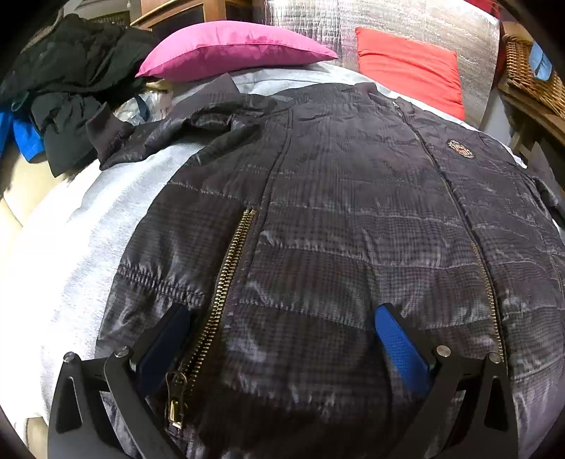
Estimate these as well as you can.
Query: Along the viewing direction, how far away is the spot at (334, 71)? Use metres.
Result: 0.419 m
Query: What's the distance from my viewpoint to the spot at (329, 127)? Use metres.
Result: 0.232 m
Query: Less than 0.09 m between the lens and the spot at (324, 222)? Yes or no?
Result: no
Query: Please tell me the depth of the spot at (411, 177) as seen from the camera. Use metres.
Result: 0.167 m
